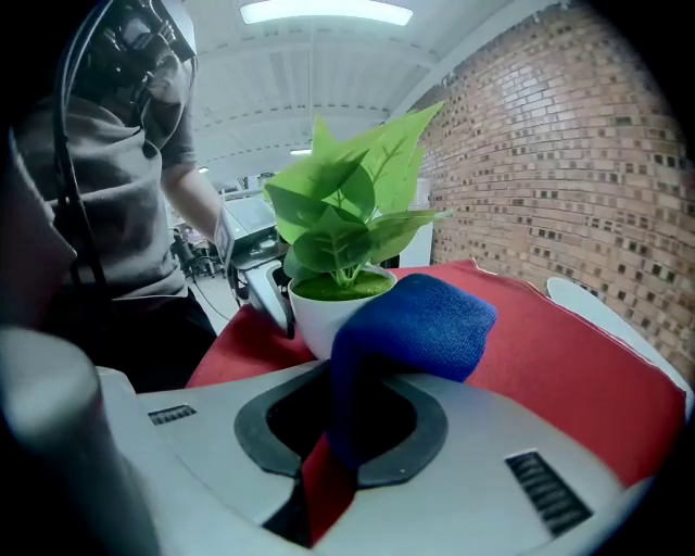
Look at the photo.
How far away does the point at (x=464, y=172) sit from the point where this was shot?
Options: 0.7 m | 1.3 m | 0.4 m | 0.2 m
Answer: 1.3 m
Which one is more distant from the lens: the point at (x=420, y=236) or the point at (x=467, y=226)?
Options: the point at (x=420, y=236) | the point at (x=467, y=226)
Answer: the point at (x=420, y=236)
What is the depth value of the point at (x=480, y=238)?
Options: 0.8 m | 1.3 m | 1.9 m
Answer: 1.3 m
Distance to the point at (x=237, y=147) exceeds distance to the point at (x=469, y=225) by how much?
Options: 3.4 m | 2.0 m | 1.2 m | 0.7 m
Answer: 2.0 m
